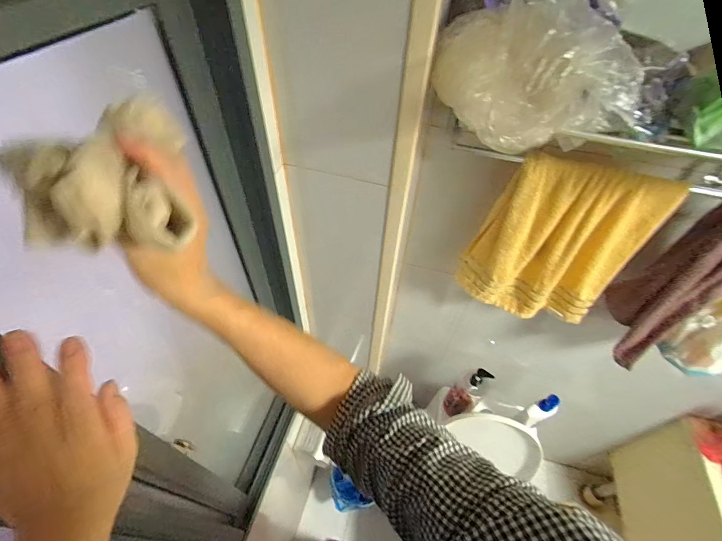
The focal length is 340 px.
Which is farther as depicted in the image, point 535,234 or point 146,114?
point 535,234

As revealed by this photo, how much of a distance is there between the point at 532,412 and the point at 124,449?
1019 mm

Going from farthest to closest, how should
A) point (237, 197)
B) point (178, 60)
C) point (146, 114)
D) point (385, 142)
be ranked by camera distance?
1. point (237, 197)
2. point (385, 142)
3. point (178, 60)
4. point (146, 114)

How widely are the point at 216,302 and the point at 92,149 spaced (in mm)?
143

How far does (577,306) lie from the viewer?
27.71 inches

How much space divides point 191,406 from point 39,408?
140.9 centimetres

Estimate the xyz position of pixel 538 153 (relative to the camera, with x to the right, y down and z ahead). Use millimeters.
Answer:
(263, -173, 509)

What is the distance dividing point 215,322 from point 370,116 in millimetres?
335

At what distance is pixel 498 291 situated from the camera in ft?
2.496

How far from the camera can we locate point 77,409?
237 mm

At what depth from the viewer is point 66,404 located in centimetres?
23.3

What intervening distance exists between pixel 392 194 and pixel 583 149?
26.7 centimetres

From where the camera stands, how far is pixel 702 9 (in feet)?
1.287

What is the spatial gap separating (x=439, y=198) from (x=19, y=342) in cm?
70.9

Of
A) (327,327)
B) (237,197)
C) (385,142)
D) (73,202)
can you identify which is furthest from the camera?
(327,327)

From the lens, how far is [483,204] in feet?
2.269

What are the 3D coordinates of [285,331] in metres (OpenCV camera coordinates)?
(-0.073, 0.059, 0.332)

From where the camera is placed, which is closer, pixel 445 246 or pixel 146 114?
pixel 146 114

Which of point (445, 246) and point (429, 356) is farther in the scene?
point (429, 356)

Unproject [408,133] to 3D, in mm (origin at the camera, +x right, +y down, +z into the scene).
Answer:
(63, -182, 456)

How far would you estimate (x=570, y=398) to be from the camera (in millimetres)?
1460

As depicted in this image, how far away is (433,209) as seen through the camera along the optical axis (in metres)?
0.819

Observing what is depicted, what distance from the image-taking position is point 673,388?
3.626 feet
